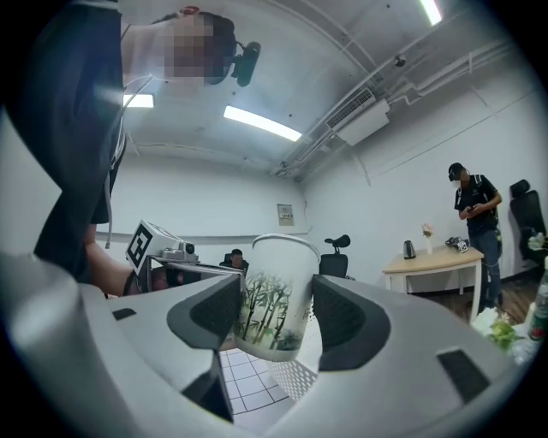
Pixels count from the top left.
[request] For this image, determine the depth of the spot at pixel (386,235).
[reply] 178.7 cm
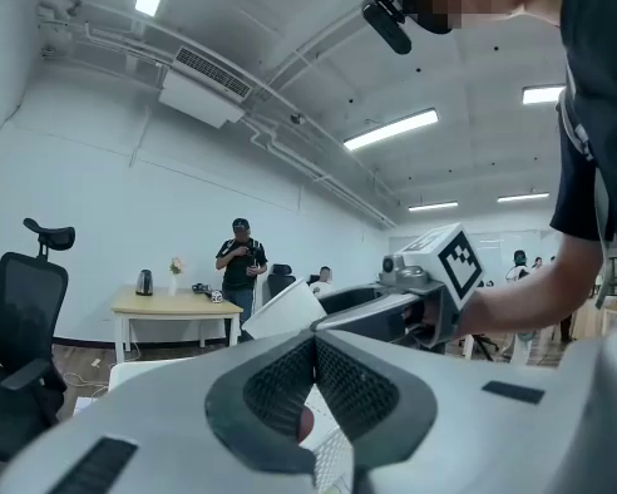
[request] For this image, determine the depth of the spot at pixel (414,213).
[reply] 534.3 cm
